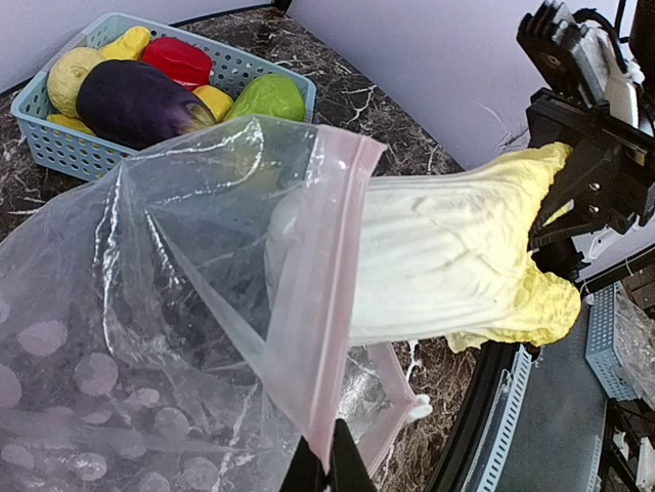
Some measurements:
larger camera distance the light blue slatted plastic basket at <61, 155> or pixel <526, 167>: The light blue slatted plastic basket at <61, 155>
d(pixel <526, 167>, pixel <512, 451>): 46.6 cm
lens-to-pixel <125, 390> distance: 23.6 cm
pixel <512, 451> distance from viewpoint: 40.6 cm
